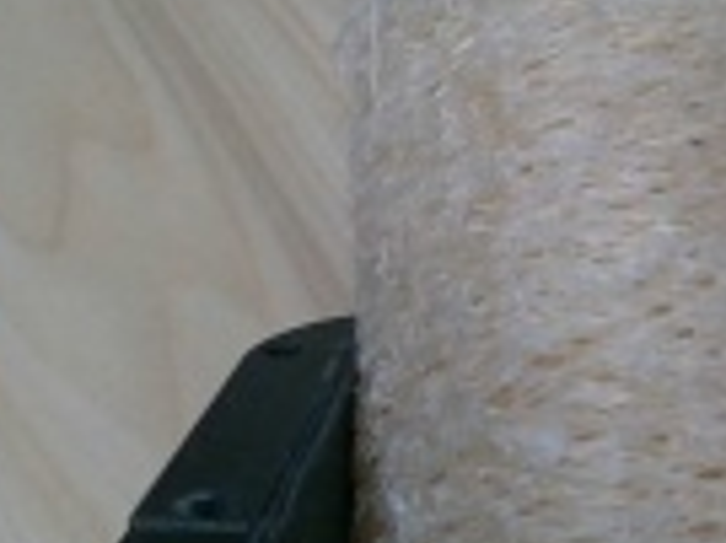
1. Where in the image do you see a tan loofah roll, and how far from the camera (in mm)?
(653, 427), 69 mm
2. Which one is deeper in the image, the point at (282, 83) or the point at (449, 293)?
Looks like the point at (282, 83).
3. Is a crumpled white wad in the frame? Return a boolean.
False
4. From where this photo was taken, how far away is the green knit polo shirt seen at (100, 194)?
I can't tell, because I don't see any green knit polo shirt.
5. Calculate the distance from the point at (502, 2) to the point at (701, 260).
Roughly 26 mm.
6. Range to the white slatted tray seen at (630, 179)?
I can't spot any white slatted tray.
